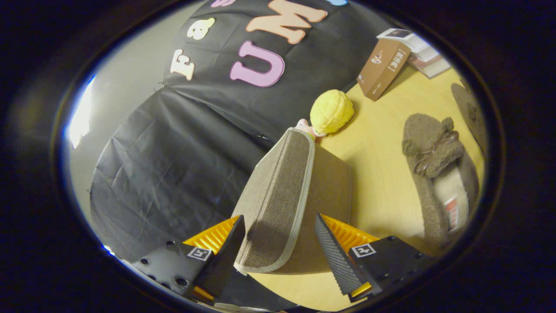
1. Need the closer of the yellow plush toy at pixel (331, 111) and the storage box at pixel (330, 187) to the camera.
the storage box
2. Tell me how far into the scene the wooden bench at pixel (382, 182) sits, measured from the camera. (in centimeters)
21.5 cm
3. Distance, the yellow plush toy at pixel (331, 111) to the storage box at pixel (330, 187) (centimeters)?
26.4 cm
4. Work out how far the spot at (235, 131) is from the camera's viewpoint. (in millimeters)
874 mm
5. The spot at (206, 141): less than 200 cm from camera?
yes
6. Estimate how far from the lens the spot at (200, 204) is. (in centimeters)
68.5 cm
